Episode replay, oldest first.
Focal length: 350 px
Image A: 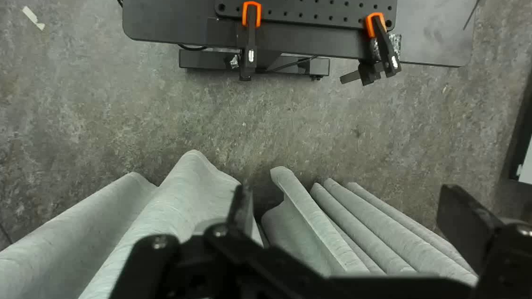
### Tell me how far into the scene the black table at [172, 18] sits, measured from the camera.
~1.8 feet

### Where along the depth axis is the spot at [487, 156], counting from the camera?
~6.0 feet

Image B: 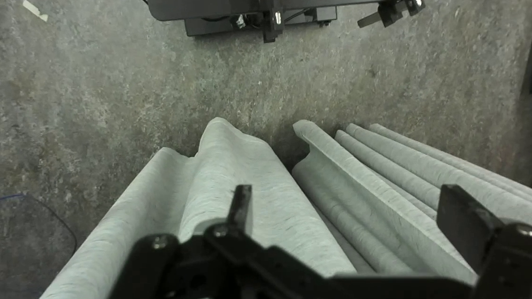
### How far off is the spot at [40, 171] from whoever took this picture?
~5.1 feet

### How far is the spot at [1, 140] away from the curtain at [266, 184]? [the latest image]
~4.2 feet

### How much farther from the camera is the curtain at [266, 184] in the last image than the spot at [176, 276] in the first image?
2.7 feet

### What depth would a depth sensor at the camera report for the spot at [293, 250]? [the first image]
~3.5 feet

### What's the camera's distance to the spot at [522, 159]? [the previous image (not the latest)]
~6.1 feet

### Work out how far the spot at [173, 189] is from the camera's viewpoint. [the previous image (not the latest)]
~2.8 feet

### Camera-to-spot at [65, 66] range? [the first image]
~4.8 feet

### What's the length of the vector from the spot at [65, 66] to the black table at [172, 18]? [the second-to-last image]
~3.8 feet

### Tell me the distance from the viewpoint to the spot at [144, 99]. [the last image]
~5.1 feet

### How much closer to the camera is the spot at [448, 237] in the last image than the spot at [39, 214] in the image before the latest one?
4.5 feet

